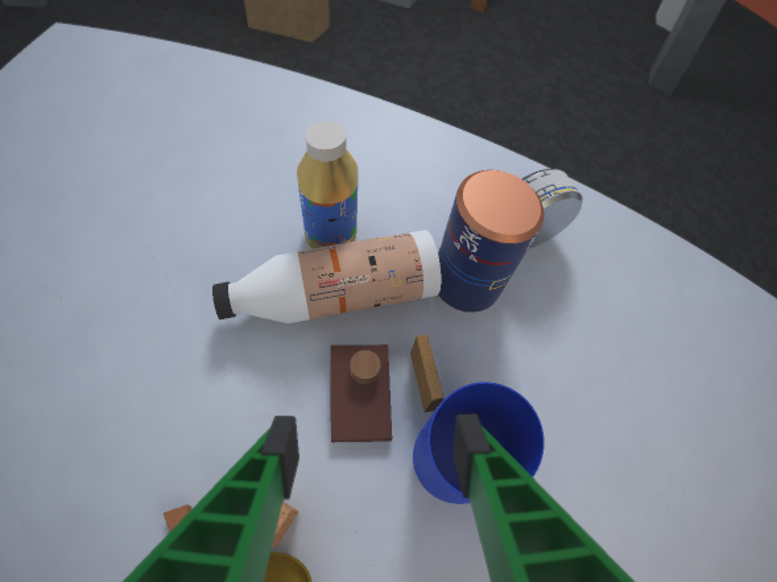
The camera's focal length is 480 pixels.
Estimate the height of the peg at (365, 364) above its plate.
Around 0.6 in.
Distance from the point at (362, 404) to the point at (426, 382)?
Around 2.2 in.
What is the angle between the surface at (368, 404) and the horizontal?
Around 0°.
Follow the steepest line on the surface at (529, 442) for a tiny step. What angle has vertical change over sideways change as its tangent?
Around 90°.
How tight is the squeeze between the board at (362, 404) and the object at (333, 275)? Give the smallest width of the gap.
Around 1.0 in.
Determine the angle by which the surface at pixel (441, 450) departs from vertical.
Around 90°.
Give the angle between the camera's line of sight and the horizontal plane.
Around 63°.
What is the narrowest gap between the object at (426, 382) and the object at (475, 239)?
Around 2.0 in.
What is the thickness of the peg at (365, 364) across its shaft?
Around 0.9 in.
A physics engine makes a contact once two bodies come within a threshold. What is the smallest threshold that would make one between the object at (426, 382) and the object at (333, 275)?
Around 1.5 in.
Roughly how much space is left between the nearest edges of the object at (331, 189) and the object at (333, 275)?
Around 0.5 in.
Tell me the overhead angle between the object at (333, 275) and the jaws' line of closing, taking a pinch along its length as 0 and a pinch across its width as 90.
Around 12°.
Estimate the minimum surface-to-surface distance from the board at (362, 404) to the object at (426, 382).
Around 0.8 in.
